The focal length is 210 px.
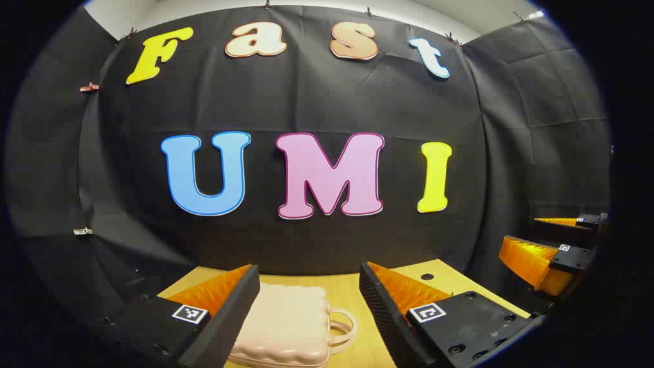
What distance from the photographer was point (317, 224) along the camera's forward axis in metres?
0.668

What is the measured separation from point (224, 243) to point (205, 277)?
19.3 cm

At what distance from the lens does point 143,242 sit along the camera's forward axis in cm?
57.0

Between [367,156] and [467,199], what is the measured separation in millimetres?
499

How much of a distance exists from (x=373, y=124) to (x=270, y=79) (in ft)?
1.224

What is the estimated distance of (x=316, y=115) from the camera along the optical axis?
1.960ft

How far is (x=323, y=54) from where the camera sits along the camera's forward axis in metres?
0.581

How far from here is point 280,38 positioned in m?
0.554

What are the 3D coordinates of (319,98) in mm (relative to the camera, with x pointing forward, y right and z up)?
(593, -18, 304)

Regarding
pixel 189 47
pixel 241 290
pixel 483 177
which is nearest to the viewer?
pixel 241 290

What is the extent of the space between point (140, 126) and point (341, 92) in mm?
766

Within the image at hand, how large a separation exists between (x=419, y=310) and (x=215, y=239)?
75.3 centimetres

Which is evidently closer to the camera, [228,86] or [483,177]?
[228,86]

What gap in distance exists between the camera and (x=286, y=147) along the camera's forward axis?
0.601 meters

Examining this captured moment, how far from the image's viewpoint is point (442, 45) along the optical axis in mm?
649

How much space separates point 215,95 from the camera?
0.543 meters

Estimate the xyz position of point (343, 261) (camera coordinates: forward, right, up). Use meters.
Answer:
(0.713, 0.066, -0.329)

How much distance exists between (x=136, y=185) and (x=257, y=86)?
63.5 centimetres

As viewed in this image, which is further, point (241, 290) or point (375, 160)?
point (375, 160)

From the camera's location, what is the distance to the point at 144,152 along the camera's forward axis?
52.1 centimetres

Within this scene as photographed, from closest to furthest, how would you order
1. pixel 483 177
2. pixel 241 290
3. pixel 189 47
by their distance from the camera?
pixel 241 290 → pixel 189 47 → pixel 483 177

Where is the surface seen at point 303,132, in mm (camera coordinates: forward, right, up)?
(600, -69, 177)

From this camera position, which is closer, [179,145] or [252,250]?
[179,145]
